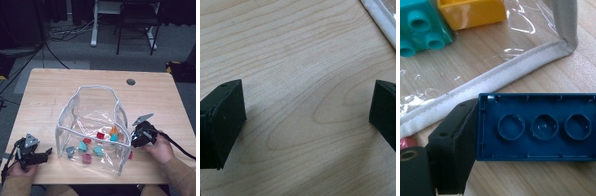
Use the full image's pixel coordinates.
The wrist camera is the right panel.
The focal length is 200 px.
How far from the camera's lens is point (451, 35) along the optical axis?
0.116 metres

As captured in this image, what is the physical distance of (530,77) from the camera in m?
0.110

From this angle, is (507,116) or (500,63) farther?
(500,63)

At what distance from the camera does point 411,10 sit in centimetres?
9.1

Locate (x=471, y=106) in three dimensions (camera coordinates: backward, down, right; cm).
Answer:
(-8.4, 0.3, -1.0)

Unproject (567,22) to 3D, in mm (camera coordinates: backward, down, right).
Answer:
(-85, -34, 31)

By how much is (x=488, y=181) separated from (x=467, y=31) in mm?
85

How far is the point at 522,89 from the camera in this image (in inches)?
4.29

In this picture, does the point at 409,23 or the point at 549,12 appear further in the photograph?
the point at 549,12

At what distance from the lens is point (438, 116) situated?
10.7 cm

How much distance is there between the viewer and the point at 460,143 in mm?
68

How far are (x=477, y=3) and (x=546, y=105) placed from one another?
6.0cm

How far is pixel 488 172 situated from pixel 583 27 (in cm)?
9.9

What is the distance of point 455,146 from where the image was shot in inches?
2.52

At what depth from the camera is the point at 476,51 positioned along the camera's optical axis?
11.7 cm

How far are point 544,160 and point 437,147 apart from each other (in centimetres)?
4.9
